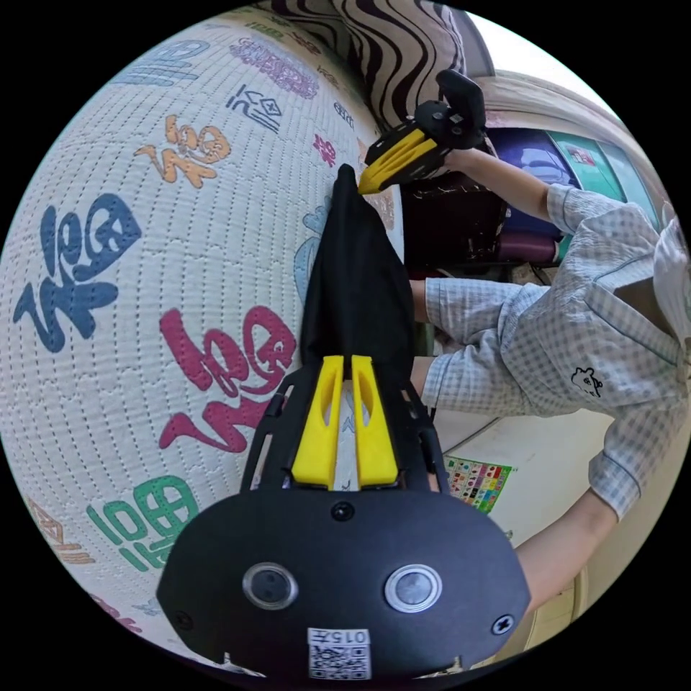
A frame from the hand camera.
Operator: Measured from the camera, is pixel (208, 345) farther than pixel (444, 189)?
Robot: no
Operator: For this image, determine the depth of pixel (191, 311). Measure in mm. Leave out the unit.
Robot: 93
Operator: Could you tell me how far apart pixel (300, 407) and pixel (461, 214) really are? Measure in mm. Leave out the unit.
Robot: 913
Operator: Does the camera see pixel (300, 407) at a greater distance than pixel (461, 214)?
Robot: no
